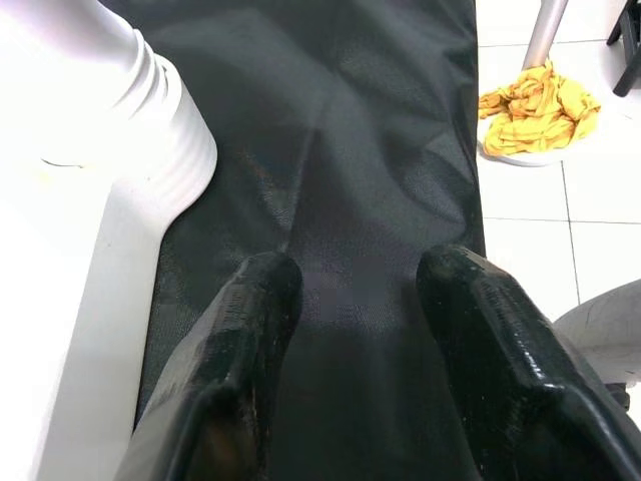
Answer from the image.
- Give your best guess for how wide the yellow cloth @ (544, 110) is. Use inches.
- Something like 9.2 inches.
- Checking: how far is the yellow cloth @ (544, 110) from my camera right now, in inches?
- 35.3 inches or so.
